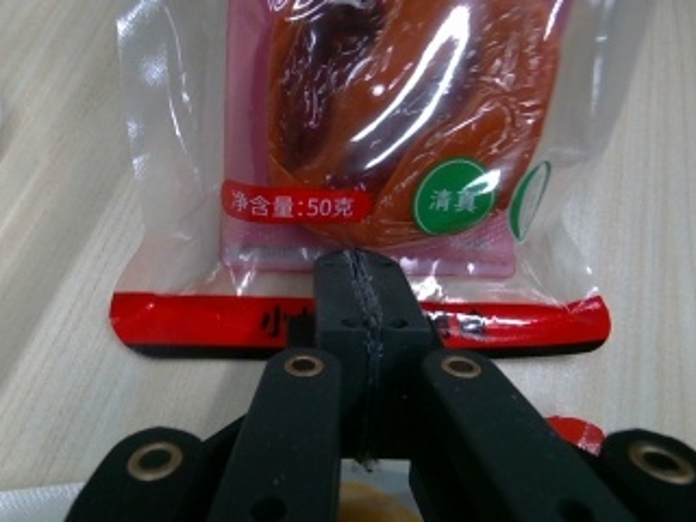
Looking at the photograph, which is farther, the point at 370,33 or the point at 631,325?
the point at 631,325

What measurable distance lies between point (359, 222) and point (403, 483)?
48 mm

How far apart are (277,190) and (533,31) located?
0.175 ft

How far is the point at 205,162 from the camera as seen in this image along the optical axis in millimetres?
101

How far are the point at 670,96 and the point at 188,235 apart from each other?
15.7 cm

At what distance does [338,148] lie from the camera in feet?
0.282

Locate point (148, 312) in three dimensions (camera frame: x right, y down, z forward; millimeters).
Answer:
(-44, 11, 101)

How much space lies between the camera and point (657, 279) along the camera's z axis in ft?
0.433

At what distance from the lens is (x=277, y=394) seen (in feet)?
0.199

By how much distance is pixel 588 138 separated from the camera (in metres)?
0.146

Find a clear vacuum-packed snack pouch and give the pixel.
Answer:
[373,142]

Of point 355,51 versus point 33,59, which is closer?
point 355,51

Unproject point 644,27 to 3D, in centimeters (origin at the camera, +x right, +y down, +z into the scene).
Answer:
(9.9, -7.9, 16.6)

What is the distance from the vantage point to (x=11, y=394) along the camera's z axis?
94 millimetres

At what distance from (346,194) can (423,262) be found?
2.2 centimetres

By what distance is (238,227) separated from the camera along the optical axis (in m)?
0.089

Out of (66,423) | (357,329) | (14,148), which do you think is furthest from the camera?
(14,148)

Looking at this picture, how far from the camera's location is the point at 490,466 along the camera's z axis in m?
0.051
